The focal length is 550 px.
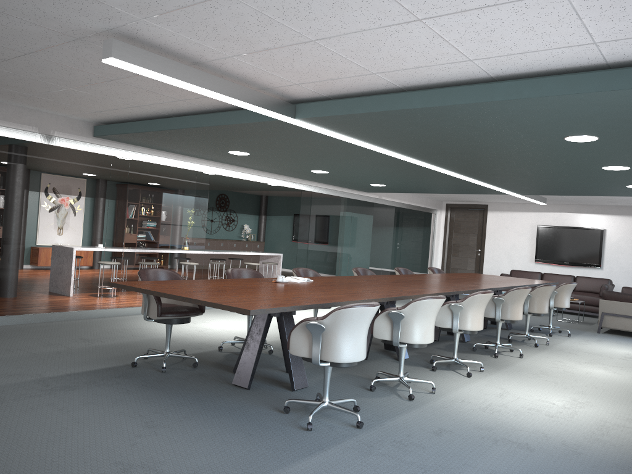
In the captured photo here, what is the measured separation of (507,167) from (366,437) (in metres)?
3.85

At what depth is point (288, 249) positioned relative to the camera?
1627 centimetres

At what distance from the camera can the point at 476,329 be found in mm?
4843

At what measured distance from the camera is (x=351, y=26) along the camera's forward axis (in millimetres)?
2727

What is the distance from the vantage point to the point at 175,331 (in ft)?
19.3

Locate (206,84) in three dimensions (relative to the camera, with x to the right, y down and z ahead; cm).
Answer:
(-71, -99, 355)

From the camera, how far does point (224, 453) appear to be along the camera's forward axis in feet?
9.11

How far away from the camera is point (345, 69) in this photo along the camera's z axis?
3436mm

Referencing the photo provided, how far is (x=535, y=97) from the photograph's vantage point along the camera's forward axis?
318 cm

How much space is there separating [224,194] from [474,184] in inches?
361

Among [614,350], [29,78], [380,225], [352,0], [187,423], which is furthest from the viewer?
[380,225]

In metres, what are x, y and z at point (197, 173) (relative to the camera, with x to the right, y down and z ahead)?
(-1.59, -0.86, 7.38)

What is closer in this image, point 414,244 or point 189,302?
point 189,302

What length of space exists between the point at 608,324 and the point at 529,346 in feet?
7.76

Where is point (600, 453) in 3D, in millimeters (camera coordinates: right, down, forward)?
(1658, 1260, 3187)

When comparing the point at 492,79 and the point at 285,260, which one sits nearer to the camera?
the point at 492,79

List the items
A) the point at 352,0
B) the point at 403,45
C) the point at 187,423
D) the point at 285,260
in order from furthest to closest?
1. the point at 285,260
2. the point at 187,423
3. the point at 403,45
4. the point at 352,0

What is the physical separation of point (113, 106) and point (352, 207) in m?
5.91

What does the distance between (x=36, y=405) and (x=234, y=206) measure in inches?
507

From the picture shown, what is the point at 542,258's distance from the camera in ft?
38.8

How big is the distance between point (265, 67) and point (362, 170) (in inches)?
150

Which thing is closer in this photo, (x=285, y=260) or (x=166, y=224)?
(x=166, y=224)

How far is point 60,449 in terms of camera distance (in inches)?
106
